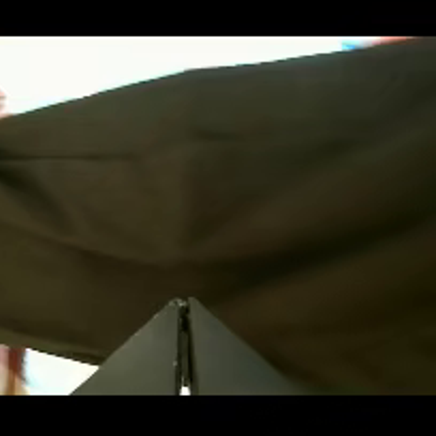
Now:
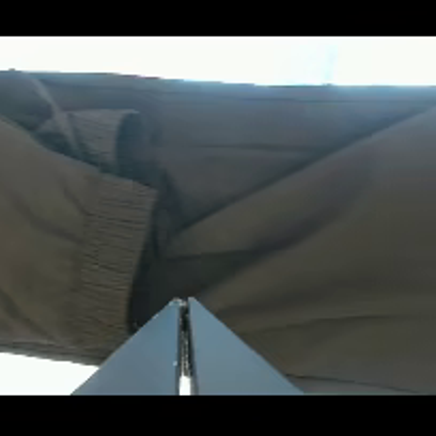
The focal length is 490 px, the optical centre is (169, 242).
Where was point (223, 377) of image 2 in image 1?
moved
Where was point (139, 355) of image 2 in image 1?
on the gripper
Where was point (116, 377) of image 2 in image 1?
on the gripper
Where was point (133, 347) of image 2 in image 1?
on the gripper
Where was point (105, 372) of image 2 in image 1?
on the gripper
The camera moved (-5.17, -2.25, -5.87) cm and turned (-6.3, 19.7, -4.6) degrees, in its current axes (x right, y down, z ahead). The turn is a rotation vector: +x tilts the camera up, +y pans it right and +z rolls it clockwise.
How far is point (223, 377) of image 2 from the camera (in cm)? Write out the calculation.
Same point in image 1: it moved, so can't triangulate
Depth by eye ≈ 11.0 cm
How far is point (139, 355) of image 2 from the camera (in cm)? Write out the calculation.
Same point in image 1: it moves with the camera, so can't triangulate
Depth by eye ≈ 12.0 cm
